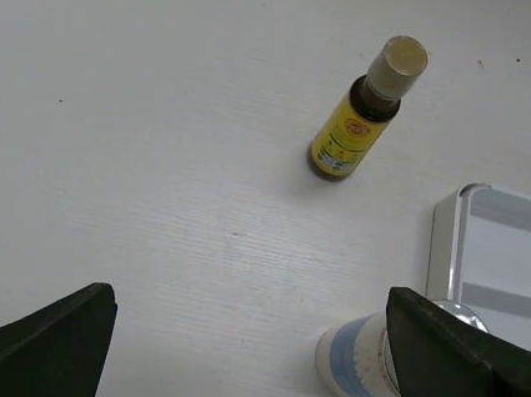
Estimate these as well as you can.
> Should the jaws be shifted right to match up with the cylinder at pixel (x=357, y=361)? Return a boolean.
True
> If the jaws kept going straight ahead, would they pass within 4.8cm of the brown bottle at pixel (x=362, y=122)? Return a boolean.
False
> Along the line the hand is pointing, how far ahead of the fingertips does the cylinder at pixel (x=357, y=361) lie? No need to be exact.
~5cm
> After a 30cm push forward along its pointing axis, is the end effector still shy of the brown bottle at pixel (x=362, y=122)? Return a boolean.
False
